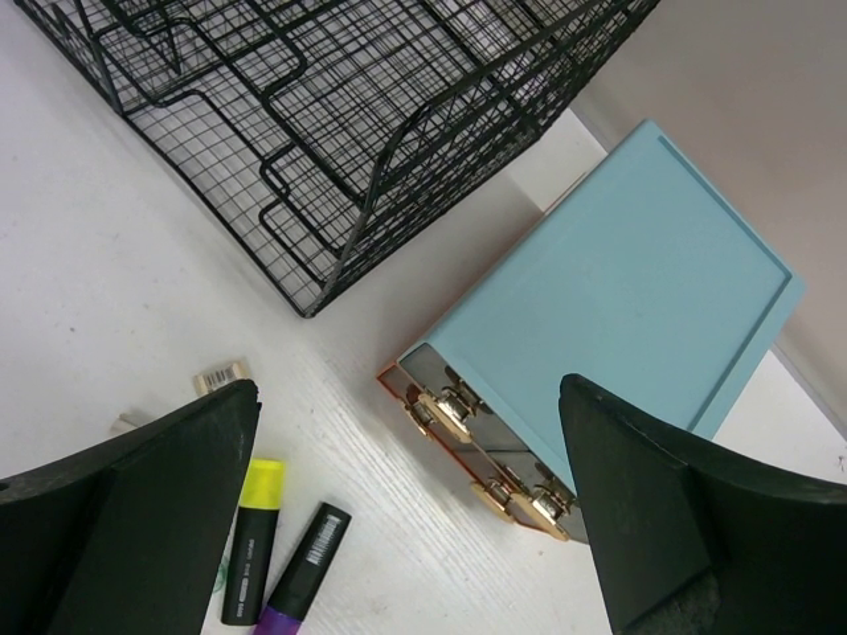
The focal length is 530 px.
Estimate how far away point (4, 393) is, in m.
0.338
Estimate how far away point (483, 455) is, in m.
0.343
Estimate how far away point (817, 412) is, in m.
0.531
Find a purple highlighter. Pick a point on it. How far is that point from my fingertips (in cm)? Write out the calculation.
Where the fingertips would meet: at (407, 389), depth ≈ 14.9 cm
Purple highlighter: at (289, 602), depth ≈ 34.1 cm
Ahead = object depth − fingertip depth = 34.1 − 14.9 = 19.2 cm
Right of the fingertips ≈ -8.5 cm
Down from the fingertips ≈ 16.6 cm
Straight-line distance = √(ahead² + right² + down²) = √(19.2² + (-8.5)² + 16.6²) = 26.8 cm
